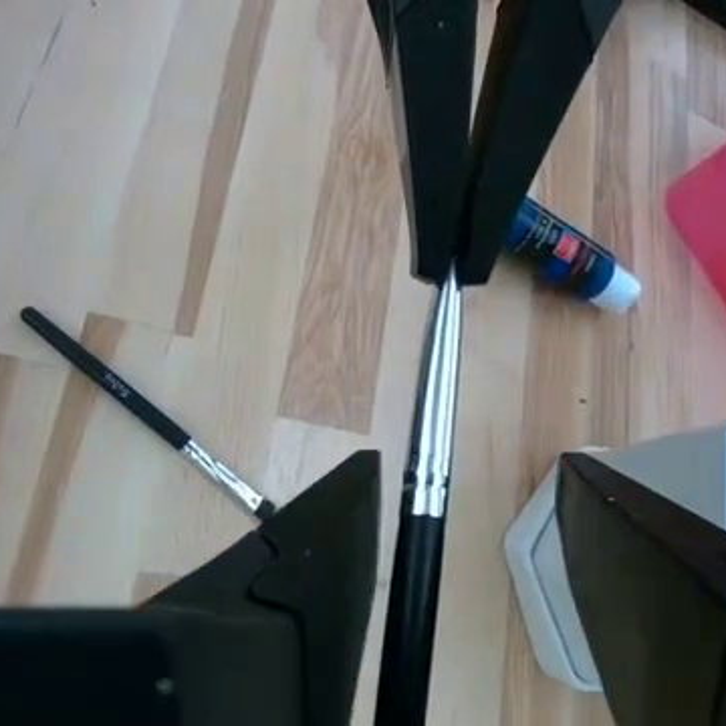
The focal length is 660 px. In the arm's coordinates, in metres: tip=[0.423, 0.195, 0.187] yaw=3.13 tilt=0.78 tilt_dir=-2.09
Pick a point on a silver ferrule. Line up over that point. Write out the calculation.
Silver ferrule: pixel (430, 460)
Going straight down, the gripper lands at: (234, 533)
Offset right in the picture ≈ -0.016 m, ignoring height (the point only appears right of the landing spot because of the viewpoint)
Offset up in the picture ≈ 0.000 m
Picture right, in the arm's axes = (cos(yaw), sin(yaw)) = (cos(3.13), sin(3.13)) = (-1.000, 0.012)
Picture up, in the arm's axes = (-sin(yaw), cos(yaw)) = (-0.012, -1.000)
Move = offset right * picture right + offset up * picture up = -0.016 * (-1.000, 0.012) + 0.000 * (-0.012, -1.000) = (0.016, 0.000) m
Goal = tip + move = (0.423, 0.195) + (0.016, 0.000) = (0.439, 0.195) m
Length of the move = sqrt(0.016^2 + 0.000^2) = 0.016 m
Lined up already (within 0.02 m)? 0.016 < 0.02, so yes
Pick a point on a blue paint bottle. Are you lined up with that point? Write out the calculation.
Blue paint bottle: pixel (577, 265)
Going straight down, the gripper lands at: (234, 533)
Offset right in the picture ≈ 0.171 m
Offset up in the picture ≈ 0.148 m
Picture right, in the arm's axes = (cos(yaw), sin(yaw)) = (cos(3.13), sin(3.13)) = (-1.000, 0.012)
Picture up, in the arm's axes = (-sin(yaw), cos(yaw)) = (-0.012, -1.000)
Move = offset right * picture right + offset up * picture up = 0.171 * (-1.000, 0.012) + 0.148 * (-0.012, -1.000) = (-0.173, -0.146) m
Goal = tip + move = (0.423, 0.195) + (-0.173, -0.146) = (0.250, 0.049) m
Length of the move = sqrt((-0.173)^2 + (-0.146)^2) = 0.226 m
Lined up (within 0.02 m)? 0.226 >= 0.02, so no
